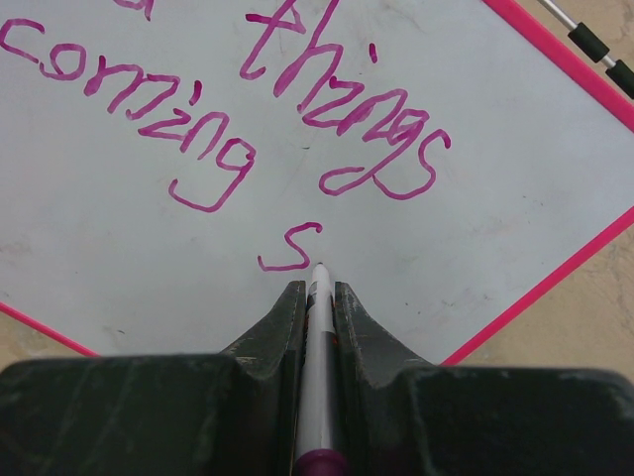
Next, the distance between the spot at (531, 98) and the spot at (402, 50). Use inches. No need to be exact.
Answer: 2in.
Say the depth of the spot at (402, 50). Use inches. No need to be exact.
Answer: 6in.
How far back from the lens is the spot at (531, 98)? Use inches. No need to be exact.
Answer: 6in.
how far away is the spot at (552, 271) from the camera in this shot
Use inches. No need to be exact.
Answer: 7in.
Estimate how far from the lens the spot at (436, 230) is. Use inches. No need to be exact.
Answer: 7in.
